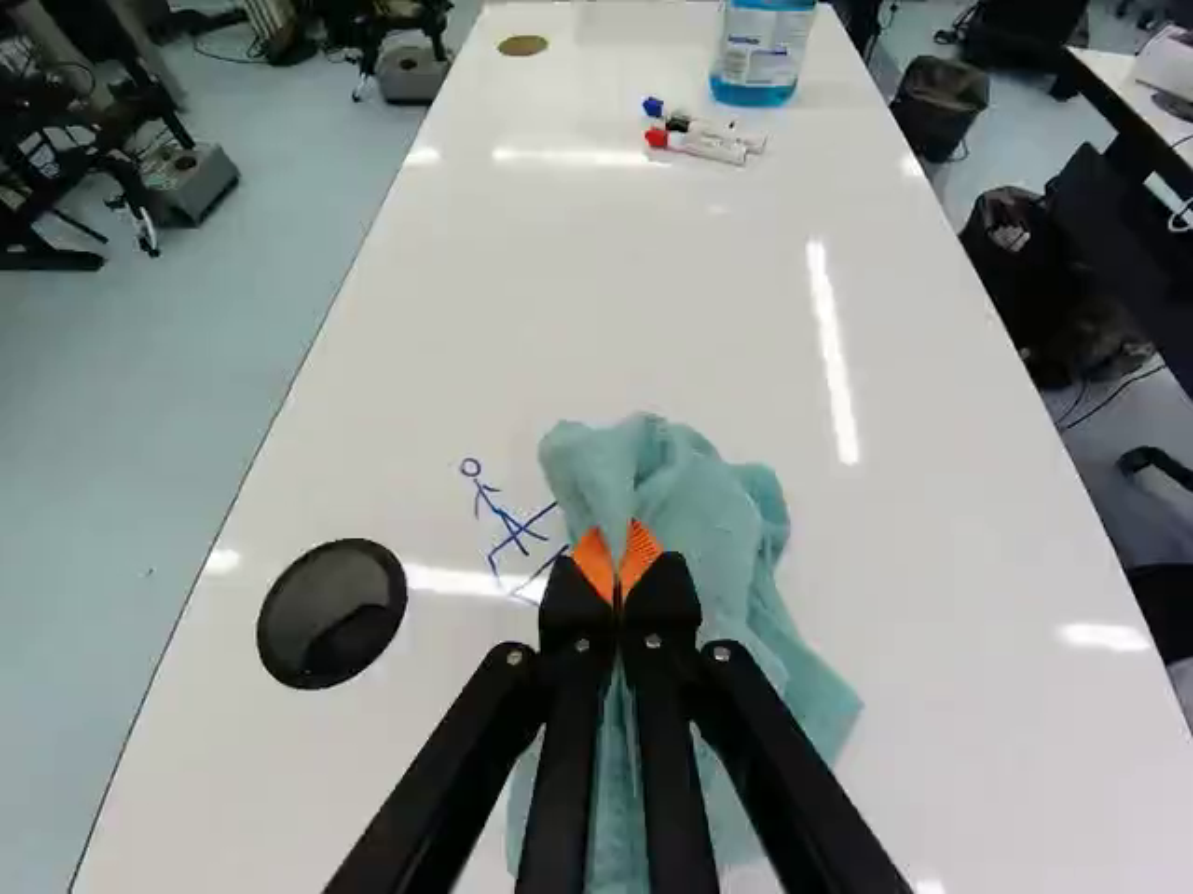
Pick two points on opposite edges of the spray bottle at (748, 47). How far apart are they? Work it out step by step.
True size ≈ 10.4 cm
Edges: (717, 42), (802, 58)
Size in the image = √((802 - 717)² + (58 - 42)²) = 86 px
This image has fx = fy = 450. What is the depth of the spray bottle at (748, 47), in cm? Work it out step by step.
Distance from the camera = focal length · true size / size in the image = 450 · 10.4 / 86 = 54.4 cm
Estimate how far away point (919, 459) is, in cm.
32.2
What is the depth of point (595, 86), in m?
0.59
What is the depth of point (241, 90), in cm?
226.4
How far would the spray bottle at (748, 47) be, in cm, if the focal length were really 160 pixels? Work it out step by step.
Distance from the camera = focal length · true size / size in the image = 160 · 10.4 / 86 = 19.3 cm
